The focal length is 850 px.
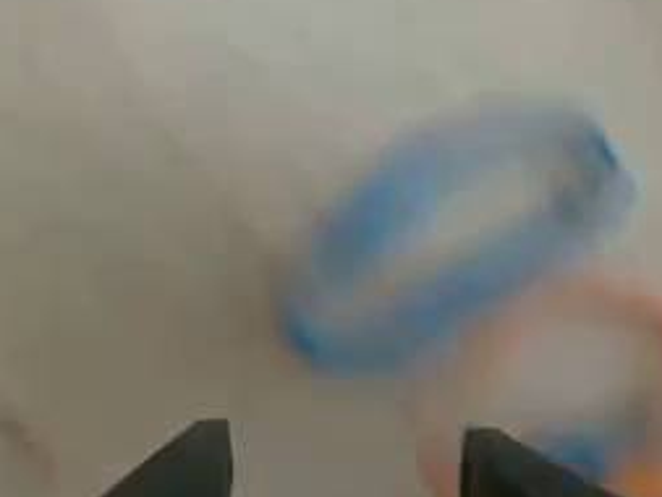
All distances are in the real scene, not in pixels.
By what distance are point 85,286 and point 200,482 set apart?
102mm

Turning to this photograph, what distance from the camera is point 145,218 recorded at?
0.177 m

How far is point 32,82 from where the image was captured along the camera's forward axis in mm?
171

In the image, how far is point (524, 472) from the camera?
9.0 centimetres

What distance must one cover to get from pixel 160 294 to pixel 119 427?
31mm

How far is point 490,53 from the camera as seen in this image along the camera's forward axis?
188 mm

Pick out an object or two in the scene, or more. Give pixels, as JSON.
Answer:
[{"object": "blue band", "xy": [459, 228]}, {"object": "orange band", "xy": [600, 398]}]

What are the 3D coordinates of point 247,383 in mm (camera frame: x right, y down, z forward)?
(-19, 30, 184)

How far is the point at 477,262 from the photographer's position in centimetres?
19.1

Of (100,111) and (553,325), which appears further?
(553,325)

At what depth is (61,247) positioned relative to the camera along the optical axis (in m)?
0.175

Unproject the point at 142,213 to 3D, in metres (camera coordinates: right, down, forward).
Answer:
(-0.040, -0.007, 0.177)

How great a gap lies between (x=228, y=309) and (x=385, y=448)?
4.8cm

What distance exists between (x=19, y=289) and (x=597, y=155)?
12.9 cm

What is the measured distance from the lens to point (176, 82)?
176 millimetres

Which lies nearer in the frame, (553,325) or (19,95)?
(19,95)

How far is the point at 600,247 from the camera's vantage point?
0.641ft
